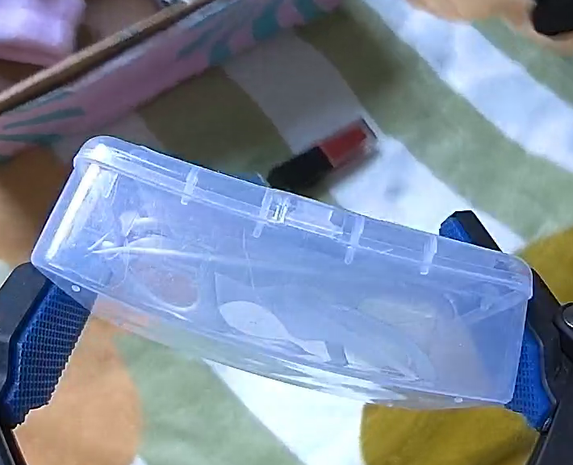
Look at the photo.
Could you estimate how far the hinged lid at x=278, y=286 is from the camera?
Depth: 3.2 inches.
I'm trying to tell which is farther from the camera, pixel x=305, y=426 or pixel x=151, y=249.
Looks like pixel x=305, y=426.
Is pixel x=466, y=446 located more distant from the camera compared to pixel x=353, y=46? Reply YES or NO.
NO
Which is nearest the camera out of pixel x=458, y=91 and pixel x=349, y=346?
Pixel x=349, y=346, it seems.
If I'm looking through this camera, how far away is pixel x=39, y=52?
I'd estimate 11.0 inches.
What is the true 3D distance from the hinged lid at x=278, y=286 to pixel x=39, y=52?
Close to 11.1 inches.
